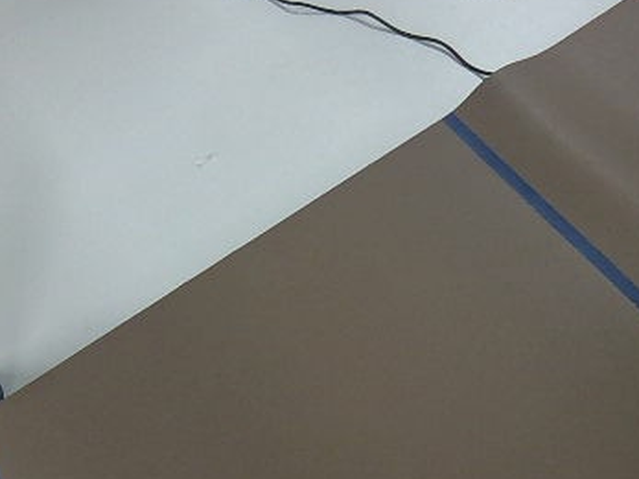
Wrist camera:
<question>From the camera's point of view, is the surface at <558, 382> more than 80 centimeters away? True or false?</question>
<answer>false</answer>
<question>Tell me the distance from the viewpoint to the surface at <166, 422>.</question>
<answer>Roughly 56.4 centimeters from the viewpoint.</answer>
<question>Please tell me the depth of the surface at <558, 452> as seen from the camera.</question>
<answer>48.5 centimeters from the camera.</answer>
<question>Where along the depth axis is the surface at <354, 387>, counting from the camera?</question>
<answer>54.4 centimeters from the camera.</answer>
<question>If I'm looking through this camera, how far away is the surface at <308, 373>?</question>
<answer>55.9 centimeters or so.</answer>
